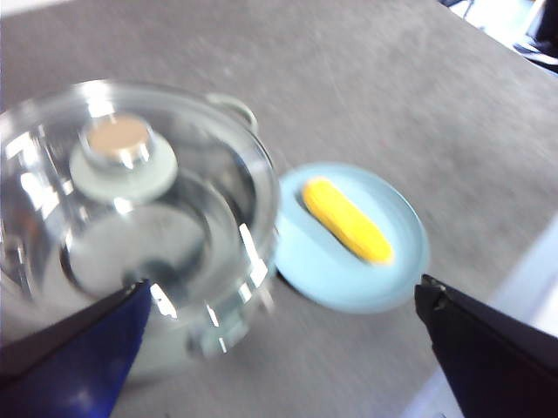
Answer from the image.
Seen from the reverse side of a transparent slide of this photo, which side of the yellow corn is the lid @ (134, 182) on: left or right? Right.
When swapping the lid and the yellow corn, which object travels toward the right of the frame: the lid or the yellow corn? The lid.
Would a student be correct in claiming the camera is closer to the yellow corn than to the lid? No.
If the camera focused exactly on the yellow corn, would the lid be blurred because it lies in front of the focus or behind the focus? In front of the focus.
